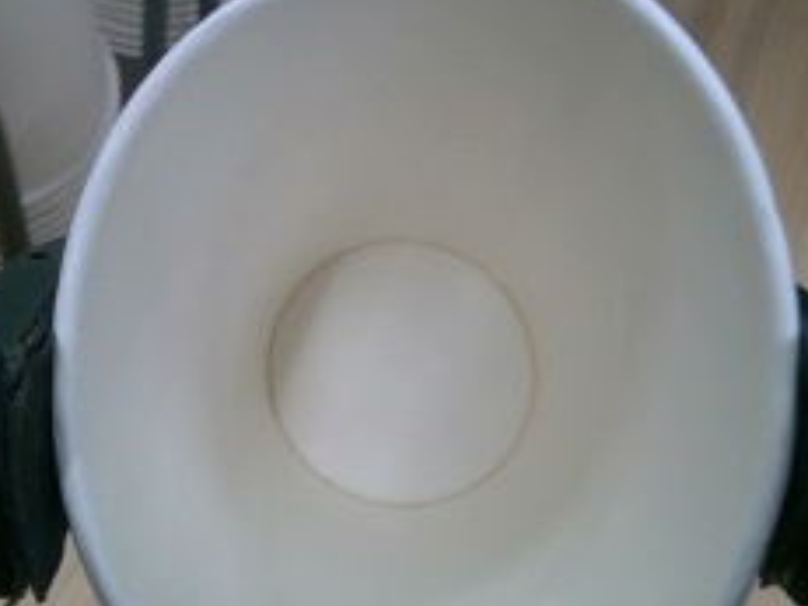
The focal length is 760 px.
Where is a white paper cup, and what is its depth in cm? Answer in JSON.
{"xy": [414, 324], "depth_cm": 12.9}
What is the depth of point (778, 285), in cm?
7.0
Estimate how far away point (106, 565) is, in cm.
7.2
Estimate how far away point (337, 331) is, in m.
0.13
